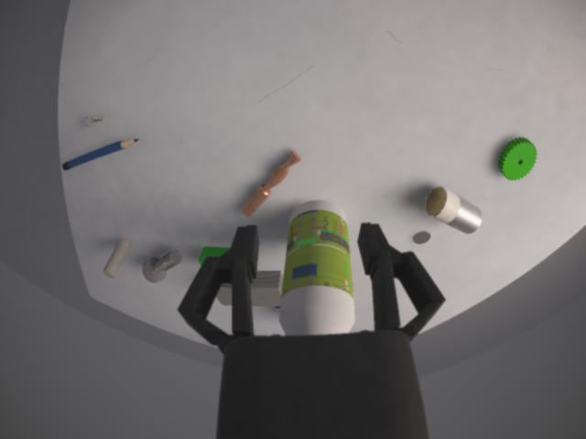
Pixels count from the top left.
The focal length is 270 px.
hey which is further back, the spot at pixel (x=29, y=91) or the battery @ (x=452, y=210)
Looks like the spot at pixel (x=29, y=91).
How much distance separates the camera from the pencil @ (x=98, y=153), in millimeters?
The camera is 232 millimeters from the pencil @ (x=98, y=153).
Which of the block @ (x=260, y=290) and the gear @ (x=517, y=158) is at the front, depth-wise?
Pretty sure it's the gear.
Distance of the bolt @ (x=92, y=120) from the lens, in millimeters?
Around 206 millimeters.
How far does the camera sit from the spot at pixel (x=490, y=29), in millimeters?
Around 132 millimeters.
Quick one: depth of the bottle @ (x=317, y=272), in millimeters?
Close to 210 millimeters.
